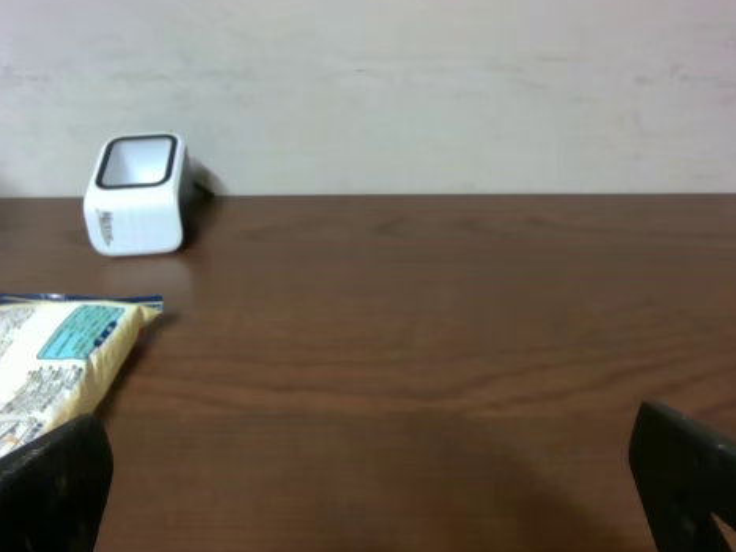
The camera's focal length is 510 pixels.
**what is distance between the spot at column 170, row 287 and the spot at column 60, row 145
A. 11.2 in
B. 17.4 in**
A

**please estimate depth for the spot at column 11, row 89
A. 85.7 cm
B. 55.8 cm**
B

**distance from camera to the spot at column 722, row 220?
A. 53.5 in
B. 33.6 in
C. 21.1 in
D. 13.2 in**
C

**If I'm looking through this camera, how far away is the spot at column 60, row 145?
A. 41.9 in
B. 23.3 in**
B

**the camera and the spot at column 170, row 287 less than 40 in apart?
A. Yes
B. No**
A

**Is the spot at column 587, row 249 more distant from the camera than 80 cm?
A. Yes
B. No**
B

